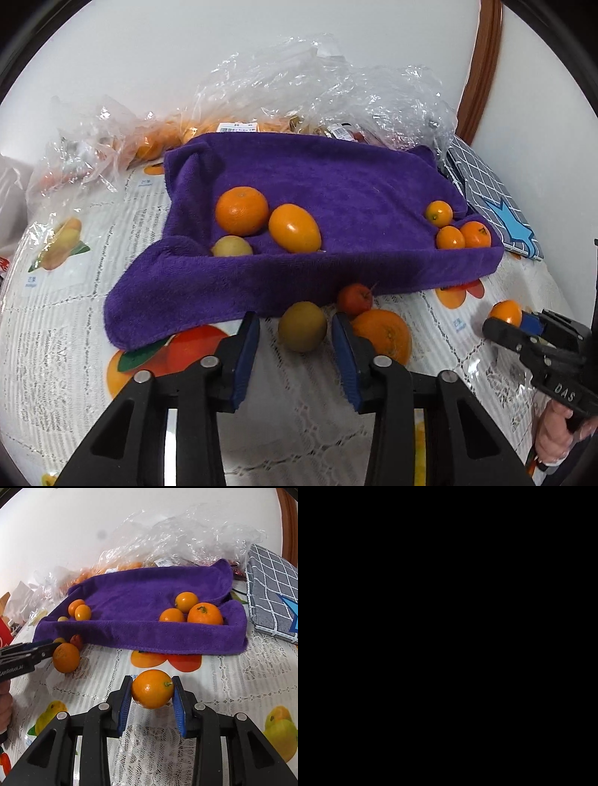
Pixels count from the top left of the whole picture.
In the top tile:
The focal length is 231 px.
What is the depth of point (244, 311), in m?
0.129
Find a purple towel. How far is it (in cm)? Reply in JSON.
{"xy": [337, 194], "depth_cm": 23.5}
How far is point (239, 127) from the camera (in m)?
0.275
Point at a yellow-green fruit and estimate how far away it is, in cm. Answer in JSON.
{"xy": [301, 328], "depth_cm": 11.4}
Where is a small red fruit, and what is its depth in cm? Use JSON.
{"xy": [355, 299], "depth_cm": 13.2}
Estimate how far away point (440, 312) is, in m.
0.159
